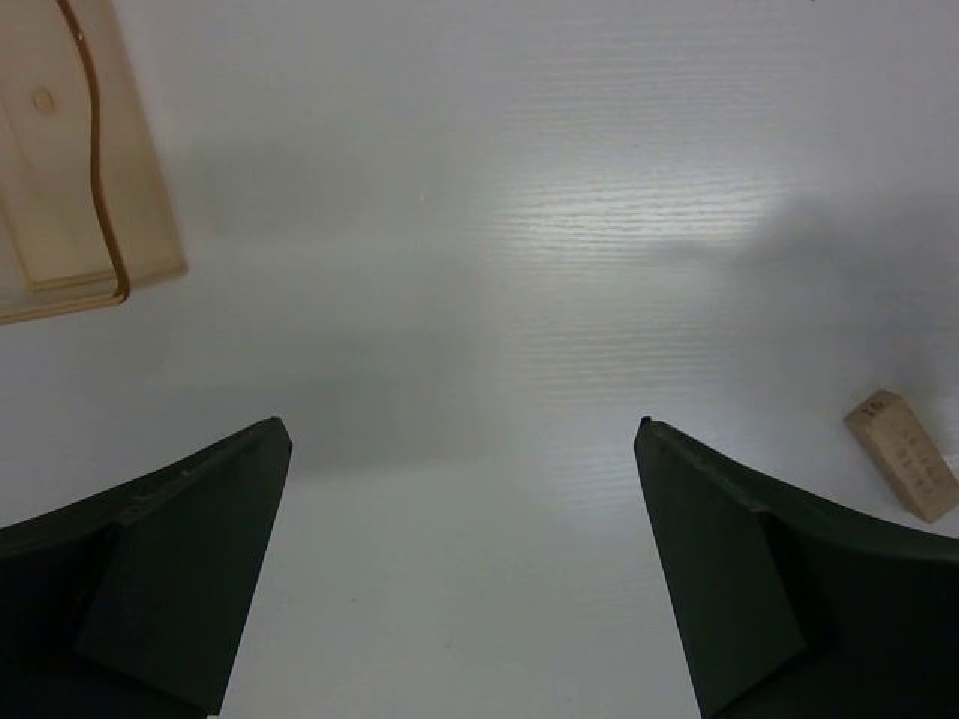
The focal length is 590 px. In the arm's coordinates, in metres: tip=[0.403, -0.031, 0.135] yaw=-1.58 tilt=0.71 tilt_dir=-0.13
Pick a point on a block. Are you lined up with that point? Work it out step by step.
Block: at (884, 423)
Spot straight below the gripper: (441, 354)
Offset right in the image ~ 0.221 m
Offset up in the image ~ -0.038 m
Image right, in the arm's axes = (cos(yaw), sin(yaw)) = (cos(-1.58), sin(-1.58)) = (-0.009, -1.000)
Image up, in the arm's axes = (-sin(yaw), cos(yaw)) = (1.000, -0.009)
Move = offset right * image right + offset up * image up = 0.221 * (-0.009, -1.000) + (-0.038) * (1.000, -0.009) = (-0.040, -0.221) m
Goal = tip + move = (0.403, -0.031) + (-0.040, -0.221) = (0.363, -0.252) m
Distance to move = sqrt((-0.040)**2 + (-0.221)**2) = 0.225 m
Lined up (within 0.02 m)? 0.225 >= 0.02, so no
